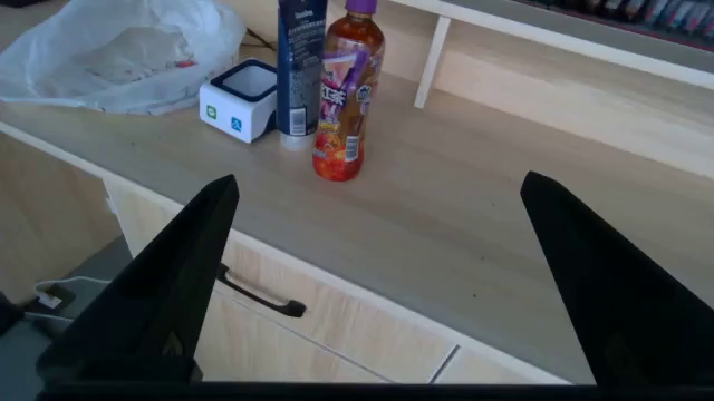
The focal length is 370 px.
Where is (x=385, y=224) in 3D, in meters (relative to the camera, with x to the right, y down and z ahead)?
(0.035, 0.029, 0.440)

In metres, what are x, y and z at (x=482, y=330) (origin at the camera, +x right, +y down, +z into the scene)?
(0.126, 0.130, 0.362)

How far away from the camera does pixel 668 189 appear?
0.577 m

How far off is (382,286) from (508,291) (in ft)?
0.461

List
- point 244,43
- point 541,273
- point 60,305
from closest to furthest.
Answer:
point 541,273 < point 244,43 < point 60,305

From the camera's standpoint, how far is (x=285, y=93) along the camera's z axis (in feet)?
1.433

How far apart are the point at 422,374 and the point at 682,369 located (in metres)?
0.409

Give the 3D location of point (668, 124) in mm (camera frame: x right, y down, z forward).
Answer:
(512, -125, 594)

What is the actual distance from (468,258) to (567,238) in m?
0.337

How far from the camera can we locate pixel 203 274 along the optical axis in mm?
92

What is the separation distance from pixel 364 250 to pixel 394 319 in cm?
8.0

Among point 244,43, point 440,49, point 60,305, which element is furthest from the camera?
point 60,305

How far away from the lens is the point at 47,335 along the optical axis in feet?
3.883

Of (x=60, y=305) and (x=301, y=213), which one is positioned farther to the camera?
(x=60, y=305)

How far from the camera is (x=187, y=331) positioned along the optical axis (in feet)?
0.272

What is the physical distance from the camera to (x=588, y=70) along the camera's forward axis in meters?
0.596

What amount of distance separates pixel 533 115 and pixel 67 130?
0.742m

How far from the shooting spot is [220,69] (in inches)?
22.76

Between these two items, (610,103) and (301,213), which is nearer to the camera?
(301,213)

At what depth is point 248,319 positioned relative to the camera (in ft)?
1.713

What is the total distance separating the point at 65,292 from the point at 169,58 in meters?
1.107

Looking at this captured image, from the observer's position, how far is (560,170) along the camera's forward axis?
57.3 cm

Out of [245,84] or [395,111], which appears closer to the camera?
[245,84]
